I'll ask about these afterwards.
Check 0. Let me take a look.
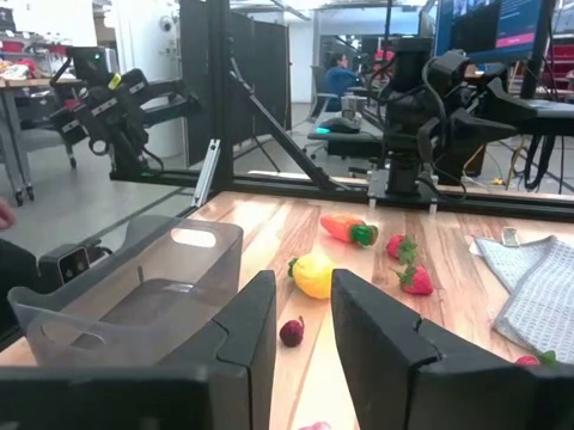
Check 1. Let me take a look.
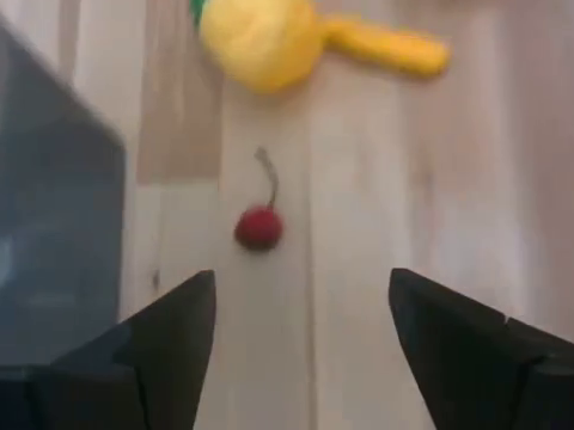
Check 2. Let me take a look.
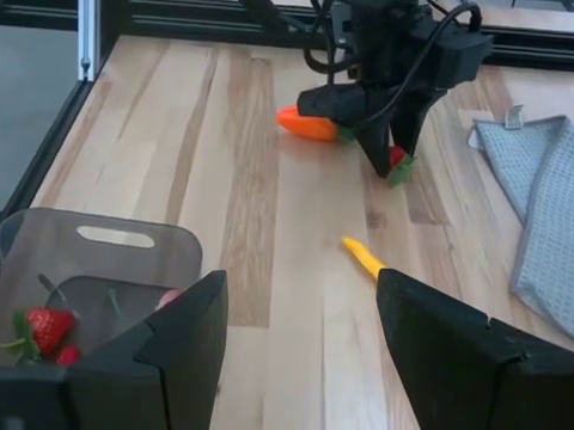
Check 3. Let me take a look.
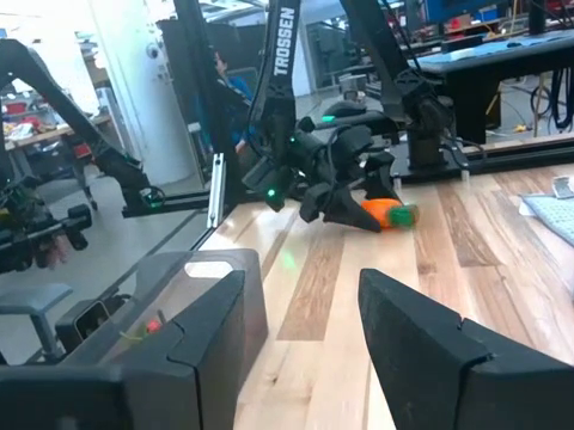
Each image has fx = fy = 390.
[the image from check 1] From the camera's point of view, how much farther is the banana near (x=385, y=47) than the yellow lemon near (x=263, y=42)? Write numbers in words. three centimetres
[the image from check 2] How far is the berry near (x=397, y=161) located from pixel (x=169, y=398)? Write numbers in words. thirty-six centimetres
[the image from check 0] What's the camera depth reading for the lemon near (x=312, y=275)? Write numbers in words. forty-two centimetres
